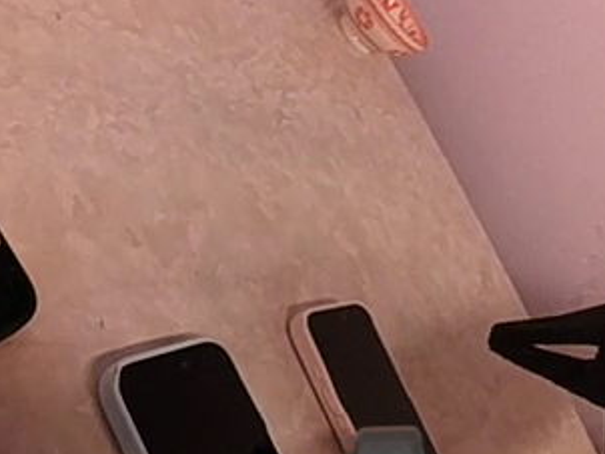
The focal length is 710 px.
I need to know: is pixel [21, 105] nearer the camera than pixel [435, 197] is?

Yep

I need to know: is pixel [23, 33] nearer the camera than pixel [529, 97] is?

Yep

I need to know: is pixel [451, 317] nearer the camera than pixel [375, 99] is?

Yep

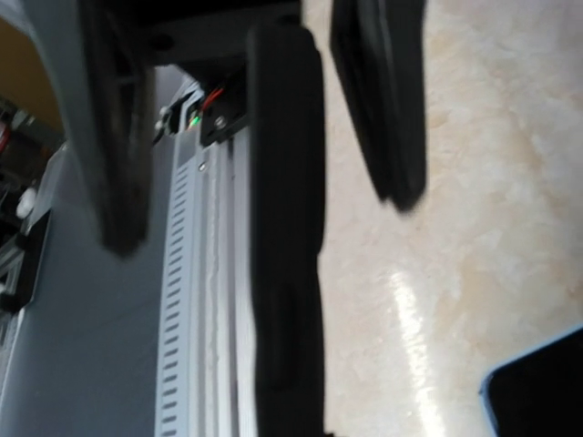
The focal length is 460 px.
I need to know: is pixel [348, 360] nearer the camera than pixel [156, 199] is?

Yep

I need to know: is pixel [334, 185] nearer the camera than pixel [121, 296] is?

Yep

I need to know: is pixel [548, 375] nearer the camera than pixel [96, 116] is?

Nope

